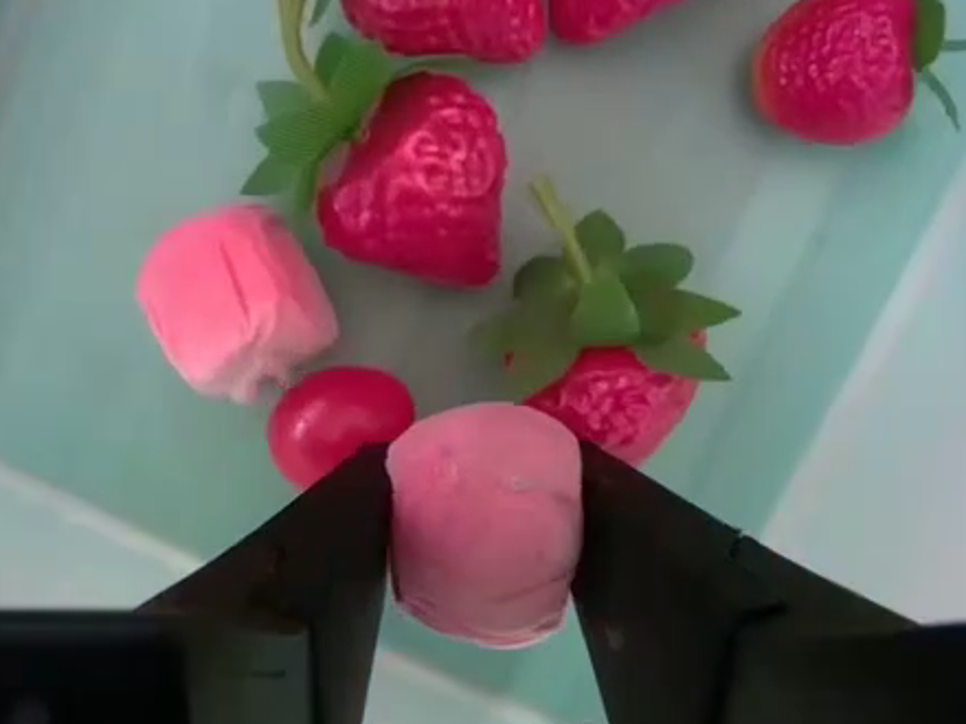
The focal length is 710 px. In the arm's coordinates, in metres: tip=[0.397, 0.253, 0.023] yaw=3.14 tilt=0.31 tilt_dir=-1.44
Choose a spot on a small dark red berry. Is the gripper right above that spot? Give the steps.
Small dark red berry: at (339, 420)
Going straight down, the gripper lands at: (480, 476)
Error right in the image ≈ -0.023 m
Error up in the image ≈ 0.009 m
Image right, in the arm's axes = (cos(yaw), sin(yaw)) = (cos(3.14), sin(3.14)) = (-1.000, 0.002)
Image up, in the arm's axes = (-sin(yaw), cos(yaw)) = (-0.002, -1.000)
Move = error right * image right + error up * image up = -0.023 * (-1.000, 0.002) + 0.009 * (-0.002, -1.000) = (0.023, -0.009) m
Goal = tip + move = (0.397, 0.253) + (0.023, -0.009) = (0.420, 0.244) m
Distance to move = sqrt(0.023^2 + (-0.009)^2) = 0.025 m
Lined up (within 0.02 m)? 0.025 >= 0.02, so no
